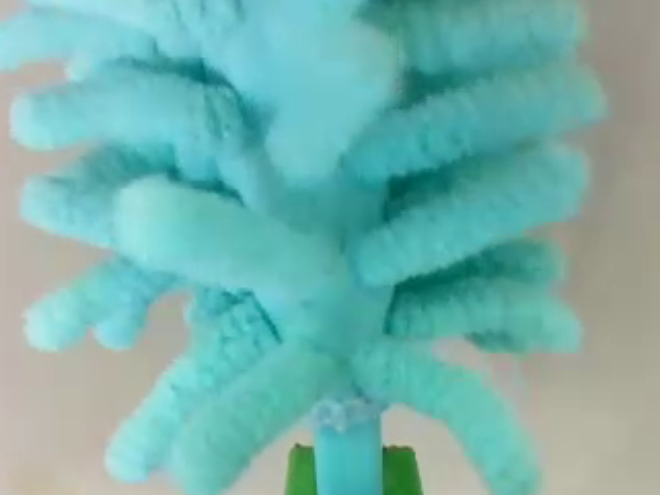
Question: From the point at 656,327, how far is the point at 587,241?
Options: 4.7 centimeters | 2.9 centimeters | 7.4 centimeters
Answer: 7.4 centimeters

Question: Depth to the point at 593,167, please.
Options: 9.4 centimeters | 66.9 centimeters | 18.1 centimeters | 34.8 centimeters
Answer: 34.8 centimeters

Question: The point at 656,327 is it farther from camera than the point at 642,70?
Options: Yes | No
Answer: Yes

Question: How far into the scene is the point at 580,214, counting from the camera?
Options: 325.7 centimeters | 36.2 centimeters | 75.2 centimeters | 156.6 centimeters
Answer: 36.2 centimeters

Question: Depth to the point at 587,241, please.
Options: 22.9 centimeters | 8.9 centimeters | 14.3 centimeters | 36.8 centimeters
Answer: 36.8 centimeters

